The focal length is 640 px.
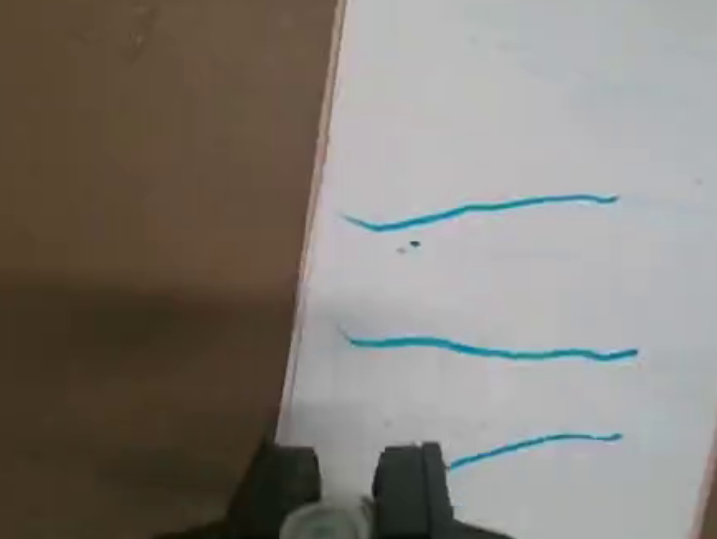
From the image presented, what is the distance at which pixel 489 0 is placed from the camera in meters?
0.260

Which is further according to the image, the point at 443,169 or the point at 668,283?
the point at 668,283

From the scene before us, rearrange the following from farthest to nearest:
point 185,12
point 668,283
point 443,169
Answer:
point 668,283 > point 443,169 > point 185,12

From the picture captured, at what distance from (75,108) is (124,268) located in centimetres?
6.3

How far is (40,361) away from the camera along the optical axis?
0.835 ft

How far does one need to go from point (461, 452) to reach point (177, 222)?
0.524 feet

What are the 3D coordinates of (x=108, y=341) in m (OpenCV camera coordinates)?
(-0.099, 0.029, 0.257)

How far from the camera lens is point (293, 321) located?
268 mm

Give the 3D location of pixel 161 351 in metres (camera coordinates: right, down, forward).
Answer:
(-0.079, 0.033, 0.261)

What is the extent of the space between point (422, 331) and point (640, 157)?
0.126 metres

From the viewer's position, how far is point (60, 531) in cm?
26.6

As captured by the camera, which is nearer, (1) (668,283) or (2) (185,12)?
(2) (185,12)

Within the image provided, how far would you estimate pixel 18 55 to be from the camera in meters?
0.238

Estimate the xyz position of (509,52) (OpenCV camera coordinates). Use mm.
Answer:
(63, -91, 265)

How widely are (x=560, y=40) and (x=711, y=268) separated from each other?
131mm

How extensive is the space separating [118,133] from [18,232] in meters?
0.053

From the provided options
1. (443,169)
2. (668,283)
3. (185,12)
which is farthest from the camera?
(668,283)

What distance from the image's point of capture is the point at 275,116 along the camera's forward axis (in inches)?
10.05

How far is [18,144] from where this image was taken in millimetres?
242

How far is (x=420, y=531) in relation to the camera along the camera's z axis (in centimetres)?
10.8

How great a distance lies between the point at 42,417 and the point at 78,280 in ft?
0.188

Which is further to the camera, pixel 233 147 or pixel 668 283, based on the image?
pixel 668 283

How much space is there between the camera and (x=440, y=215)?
0.271 metres
